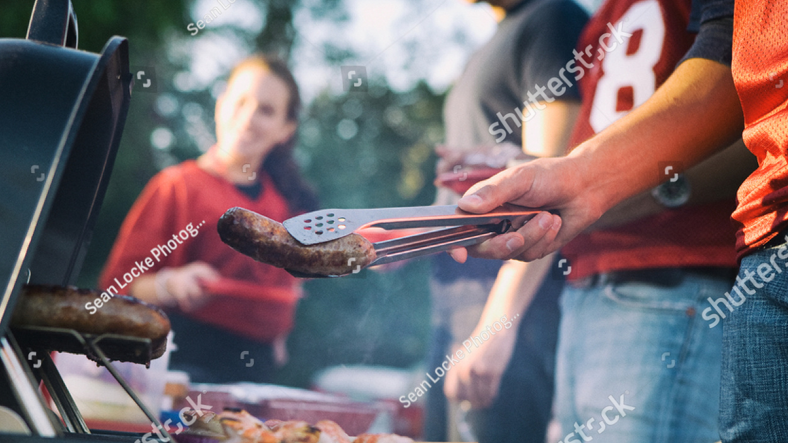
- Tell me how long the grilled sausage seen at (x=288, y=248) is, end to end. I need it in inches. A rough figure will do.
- 5 inches.
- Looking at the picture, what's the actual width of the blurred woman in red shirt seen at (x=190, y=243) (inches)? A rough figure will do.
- 13 inches.
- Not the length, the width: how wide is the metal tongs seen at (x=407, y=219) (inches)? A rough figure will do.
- 2 inches.
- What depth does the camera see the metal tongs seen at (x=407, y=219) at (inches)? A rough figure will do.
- 35 inches.
